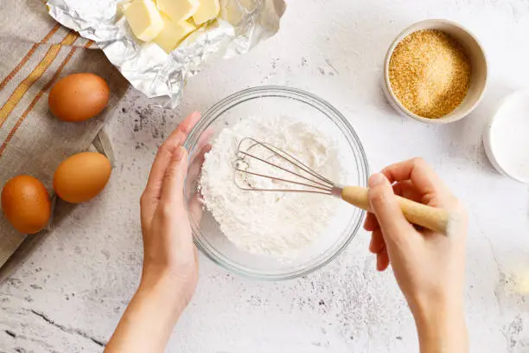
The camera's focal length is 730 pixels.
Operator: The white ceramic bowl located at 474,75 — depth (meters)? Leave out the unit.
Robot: 0.673
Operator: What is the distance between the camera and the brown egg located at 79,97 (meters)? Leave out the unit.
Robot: 0.640
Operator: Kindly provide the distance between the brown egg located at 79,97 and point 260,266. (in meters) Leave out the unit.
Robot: 0.222
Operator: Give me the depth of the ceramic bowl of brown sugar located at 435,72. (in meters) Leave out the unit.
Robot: 0.668
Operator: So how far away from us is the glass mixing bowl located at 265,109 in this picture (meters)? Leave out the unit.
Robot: 0.684
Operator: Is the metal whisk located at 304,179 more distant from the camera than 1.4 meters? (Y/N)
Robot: N
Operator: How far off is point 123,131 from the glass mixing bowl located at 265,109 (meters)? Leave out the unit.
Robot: 0.135
